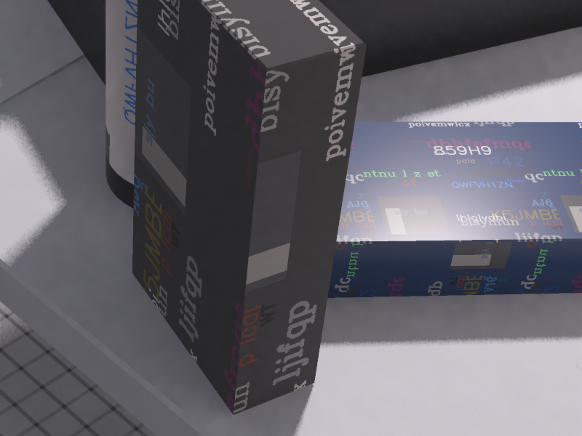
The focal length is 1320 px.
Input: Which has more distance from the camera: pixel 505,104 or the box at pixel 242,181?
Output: Pixel 505,104.
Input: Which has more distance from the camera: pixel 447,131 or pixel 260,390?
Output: Pixel 447,131.
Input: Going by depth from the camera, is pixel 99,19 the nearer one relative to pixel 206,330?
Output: Nope.
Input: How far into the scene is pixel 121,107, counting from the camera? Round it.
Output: 60 cm.
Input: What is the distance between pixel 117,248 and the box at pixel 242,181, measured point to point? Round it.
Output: 16 cm.
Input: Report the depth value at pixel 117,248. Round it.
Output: 61 cm.
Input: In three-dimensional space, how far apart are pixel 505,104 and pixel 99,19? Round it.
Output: 23 cm.
